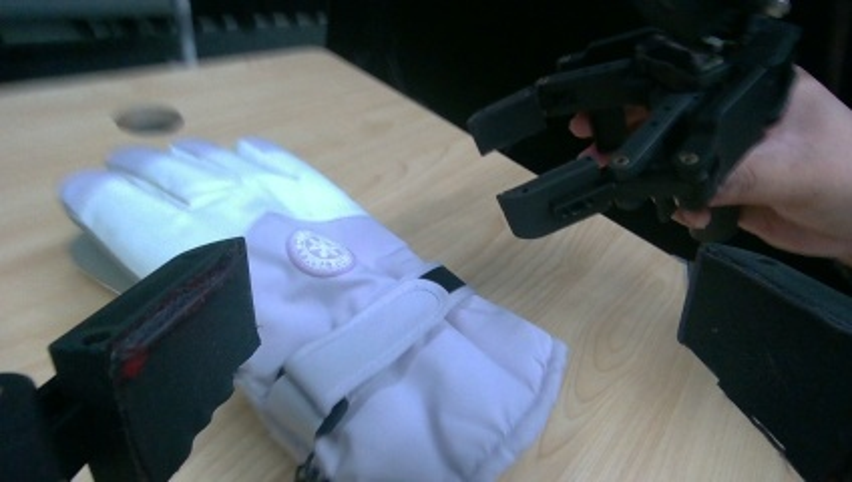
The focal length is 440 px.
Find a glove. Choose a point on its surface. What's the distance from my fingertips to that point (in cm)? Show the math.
Where the fingertips would meet: at (465, 249), depth ≈ 11.2 cm
Glove: at (400, 376), depth ≈ 16.8 cm
Ahead = object depth - fingertip depth = 16.8 - 11.2 = 5.6 cm
Right of the fingertips ≈ -2.0 cm
Down from the fingertips ≈ 5.0 cm
Total distance = √(ahead² + right² + down²) = √(5.6² + (-2.0)² + 5.0²) = 7.8 cm
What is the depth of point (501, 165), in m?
0.434
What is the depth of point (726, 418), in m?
0.261
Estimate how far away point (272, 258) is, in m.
0.183
